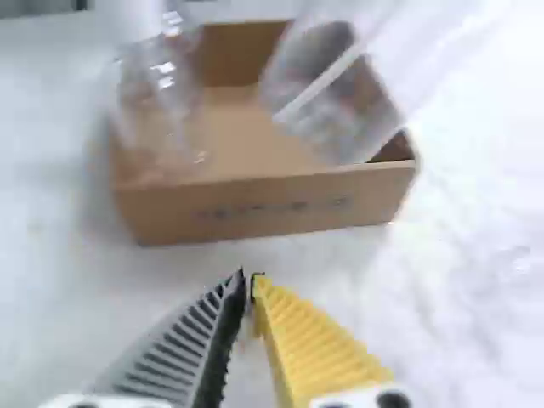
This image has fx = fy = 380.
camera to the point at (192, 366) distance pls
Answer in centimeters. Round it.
approximately 9 centimeters

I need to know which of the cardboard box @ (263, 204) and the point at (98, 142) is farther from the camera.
the point at (98, 142)

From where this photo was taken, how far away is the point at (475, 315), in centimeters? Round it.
approximately 21 centimeters

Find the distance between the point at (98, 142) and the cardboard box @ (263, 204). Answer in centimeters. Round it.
approximately 15 centimeters

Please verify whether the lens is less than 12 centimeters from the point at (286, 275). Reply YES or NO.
NO

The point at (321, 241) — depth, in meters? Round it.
approximately 0.24 meters

